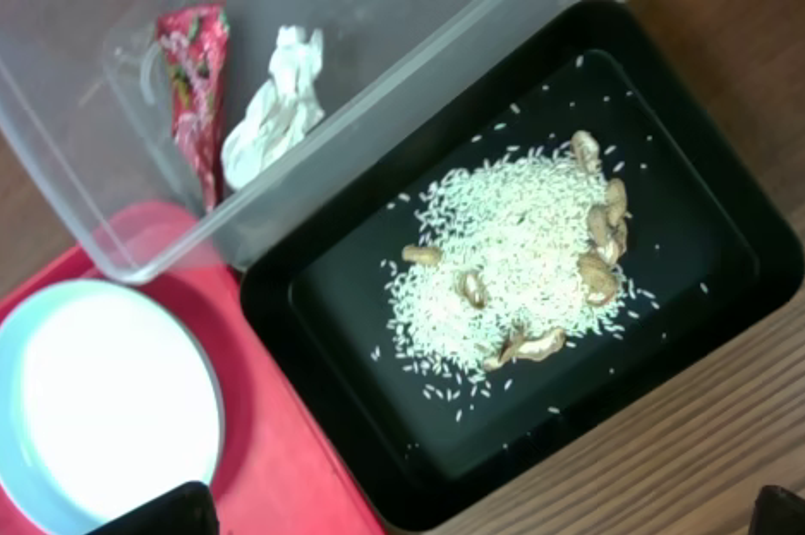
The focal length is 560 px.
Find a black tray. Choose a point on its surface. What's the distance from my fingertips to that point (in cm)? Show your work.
Where the fingertips would meet: at (480, 512), depth ≈ 9.5 cm
Black tray: at (714, 258), depth ≈ 31.3 cm
Ahead = object depth - fingertip depth = 31.3 - 9.5 = 21.8 cm
Right of the fingertips ≈ 13.2 cm
Down from the fingertips ≈ -6.3 cm
Straight-line distance = √(ahead² + right² + down²) = √(21.8² + 13.2² + (-6.3)²) = 26.3 cm
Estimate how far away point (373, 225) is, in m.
0.35
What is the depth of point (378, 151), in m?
0.30
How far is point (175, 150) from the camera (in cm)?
35.5
